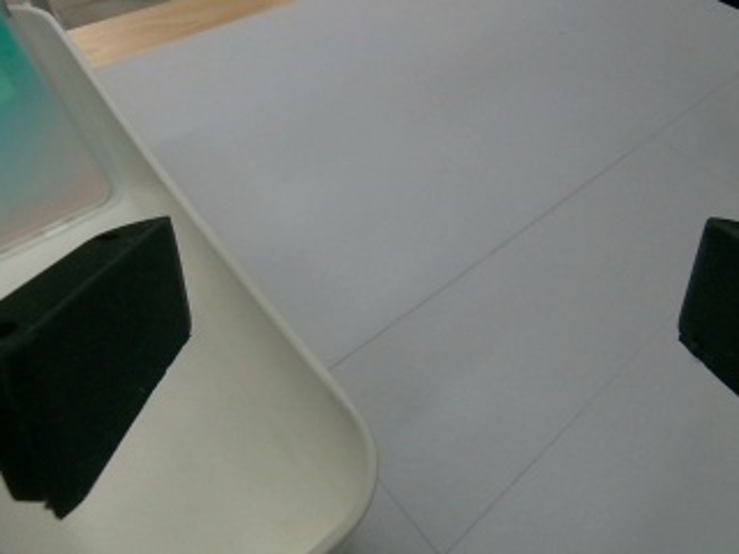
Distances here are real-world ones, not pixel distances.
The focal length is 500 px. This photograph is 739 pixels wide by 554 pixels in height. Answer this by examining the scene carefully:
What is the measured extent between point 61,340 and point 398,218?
0.245m

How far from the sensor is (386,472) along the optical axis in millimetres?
213

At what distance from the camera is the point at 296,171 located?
319 mm

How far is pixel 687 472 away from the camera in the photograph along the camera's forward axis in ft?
0.701

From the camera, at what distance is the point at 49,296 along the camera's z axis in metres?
0.065

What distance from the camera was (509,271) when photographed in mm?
277

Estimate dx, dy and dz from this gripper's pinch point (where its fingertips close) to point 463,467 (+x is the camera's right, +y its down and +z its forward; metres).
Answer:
(0.029, 0.087, 0.107)

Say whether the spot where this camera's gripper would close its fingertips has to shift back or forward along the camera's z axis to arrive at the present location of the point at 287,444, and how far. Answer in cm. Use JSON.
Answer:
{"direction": "forward", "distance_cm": 11.1}

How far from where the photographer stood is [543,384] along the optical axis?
23.8 cm

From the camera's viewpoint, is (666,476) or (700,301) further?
(666,476)

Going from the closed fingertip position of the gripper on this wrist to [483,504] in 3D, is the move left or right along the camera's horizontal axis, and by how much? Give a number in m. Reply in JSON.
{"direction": "right", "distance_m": 0.036}

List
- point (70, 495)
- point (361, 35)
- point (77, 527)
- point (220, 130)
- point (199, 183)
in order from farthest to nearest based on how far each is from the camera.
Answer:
1. point (361, 35)
2. point (220, 130)
3. point (199, 183)
4. point (77, 527)
5. point (70, 495)

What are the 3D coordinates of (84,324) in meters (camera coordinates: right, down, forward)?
(-0.036, 0.006, 0.067)

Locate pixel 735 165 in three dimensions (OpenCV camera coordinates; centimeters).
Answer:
(25.8, -7.9, 33.4)

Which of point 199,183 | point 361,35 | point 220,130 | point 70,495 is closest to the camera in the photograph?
point 70,495

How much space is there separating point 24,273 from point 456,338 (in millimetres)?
223

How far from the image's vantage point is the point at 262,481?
210 millimetres

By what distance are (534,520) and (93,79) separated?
25.9 centimetres

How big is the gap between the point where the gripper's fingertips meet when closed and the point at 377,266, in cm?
17.0

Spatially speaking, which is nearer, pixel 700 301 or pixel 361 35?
pixel 700 301

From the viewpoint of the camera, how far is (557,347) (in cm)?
24.9

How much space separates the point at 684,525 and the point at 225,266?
0.212 meters

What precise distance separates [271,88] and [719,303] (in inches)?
13.64

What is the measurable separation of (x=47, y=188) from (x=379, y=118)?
207mm

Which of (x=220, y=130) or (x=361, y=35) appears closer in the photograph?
(x=220, y=130)

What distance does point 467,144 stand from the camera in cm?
33.8

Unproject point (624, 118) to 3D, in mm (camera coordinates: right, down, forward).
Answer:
(190, -118, 359)
